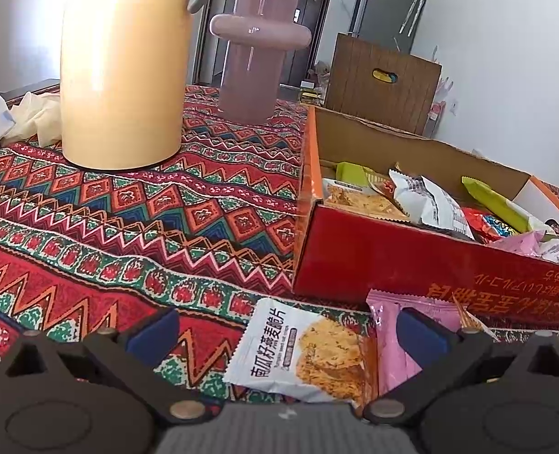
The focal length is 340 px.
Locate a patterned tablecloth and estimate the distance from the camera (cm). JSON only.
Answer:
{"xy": [110, 232], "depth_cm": 23.1}

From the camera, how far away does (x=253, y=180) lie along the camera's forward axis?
0.33 m

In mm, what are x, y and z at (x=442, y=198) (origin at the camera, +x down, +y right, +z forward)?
(-22, 123, 238)

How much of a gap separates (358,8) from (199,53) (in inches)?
64.14

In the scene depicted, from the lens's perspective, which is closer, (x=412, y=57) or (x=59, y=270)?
(x=59, y=270)

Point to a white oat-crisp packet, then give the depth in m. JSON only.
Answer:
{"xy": [302, 351], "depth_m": 0.165}

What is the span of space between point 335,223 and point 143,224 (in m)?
0.15

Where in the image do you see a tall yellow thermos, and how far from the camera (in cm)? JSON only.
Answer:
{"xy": [124, 50], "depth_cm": 24.4}

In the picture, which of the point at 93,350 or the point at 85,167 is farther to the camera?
the point at 85,167

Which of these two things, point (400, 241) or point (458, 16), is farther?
point (458, 16)

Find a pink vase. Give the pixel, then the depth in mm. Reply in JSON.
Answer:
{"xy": [256, 50], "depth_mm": 430}

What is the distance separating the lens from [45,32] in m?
2.04

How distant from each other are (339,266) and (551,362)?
139 millimetres

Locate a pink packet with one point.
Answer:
[393,344]

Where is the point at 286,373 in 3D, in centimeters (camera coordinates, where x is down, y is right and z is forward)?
(7.0, 0.3, 15.3)

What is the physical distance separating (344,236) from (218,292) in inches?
3.31

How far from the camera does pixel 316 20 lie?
3972 mm

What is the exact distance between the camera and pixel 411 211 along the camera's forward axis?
0.24m

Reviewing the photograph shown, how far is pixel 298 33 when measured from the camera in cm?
42.7

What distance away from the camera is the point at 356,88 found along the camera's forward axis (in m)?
1.11

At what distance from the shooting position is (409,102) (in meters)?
1.10

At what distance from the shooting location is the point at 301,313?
0.19m

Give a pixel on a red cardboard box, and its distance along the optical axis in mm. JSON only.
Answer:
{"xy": [384, 260], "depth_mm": 192}
